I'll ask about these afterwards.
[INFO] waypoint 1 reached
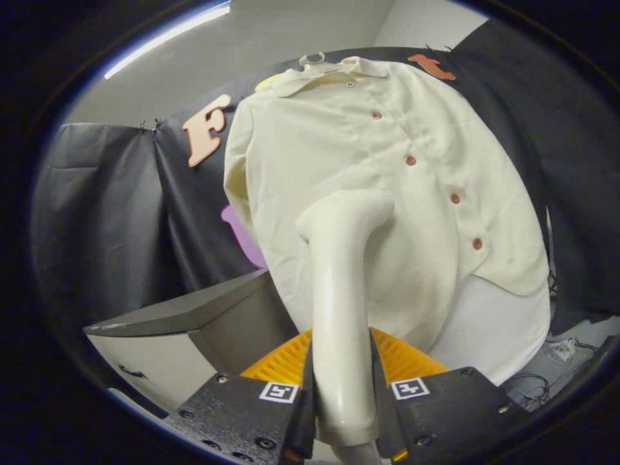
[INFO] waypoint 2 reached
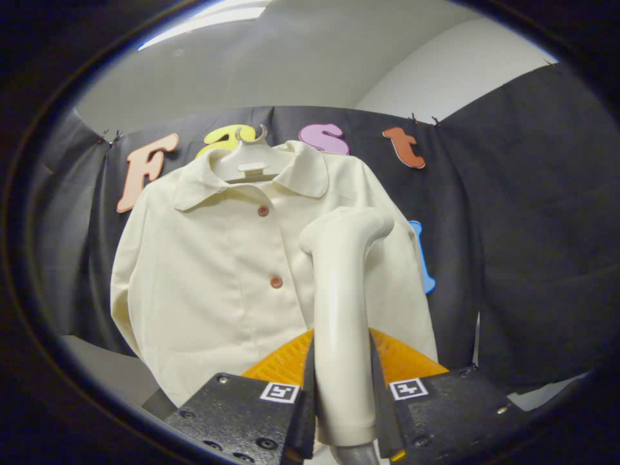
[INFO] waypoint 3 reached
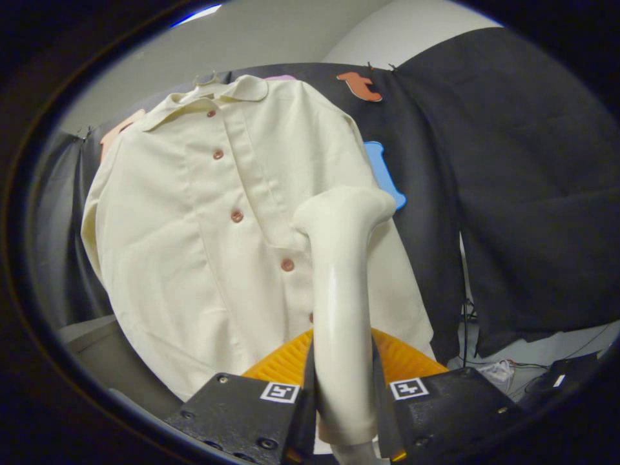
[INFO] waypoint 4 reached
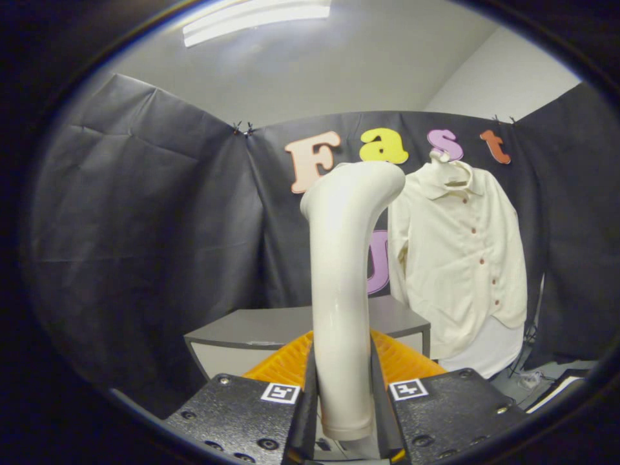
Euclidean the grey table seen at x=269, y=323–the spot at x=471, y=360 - 56.0 cm
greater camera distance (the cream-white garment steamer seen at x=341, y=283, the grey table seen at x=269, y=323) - the grey table
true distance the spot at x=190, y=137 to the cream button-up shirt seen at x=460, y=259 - 102.0 cm
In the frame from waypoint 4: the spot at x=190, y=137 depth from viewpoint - 64.7 cm
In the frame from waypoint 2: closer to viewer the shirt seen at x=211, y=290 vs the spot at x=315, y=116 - the shirt seen at x=211, y=290
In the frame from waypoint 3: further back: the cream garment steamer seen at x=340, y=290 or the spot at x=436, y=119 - the spot at x=436, y=119
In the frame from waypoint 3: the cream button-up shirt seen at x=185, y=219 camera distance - 21.2 cm
